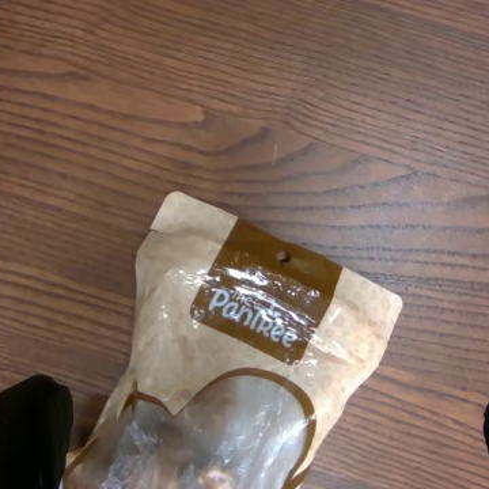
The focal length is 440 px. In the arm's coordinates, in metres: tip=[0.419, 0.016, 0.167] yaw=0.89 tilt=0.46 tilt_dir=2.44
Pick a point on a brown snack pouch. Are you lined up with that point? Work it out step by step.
Brown snack pouch: pixel (264, 328)
Spot straight below the gripper: (268, 307)
Offset right in the picture: about -0.002 m
Offset up in the picture: about -0.012 m
Picture right, in the arm's axes = (cos(yaw), sin(yaw)) = (cos(0.89), sin(0.89)) = (0.629, 0.777)
Picture up, in the arm's axes = (-sin(yaw), cos(yaw)) = (-0.777, 0.629)
Move = offset right * picture right + offset up * picture up = -0.002 * (0.629, 0.777) + (-0.012) * (-0.777, 0.629) = (0.008, -0.009) m
Goal = tip + move = (0.419, 0.016) + (0.008, -0.009) = (0.427, 0.007) m
Distance to move = sqrt(0.008^2 + (-0.009)^2) = 0.012 m
Lined up (within 0.02 m)? 0.012 < 0.02, so yes
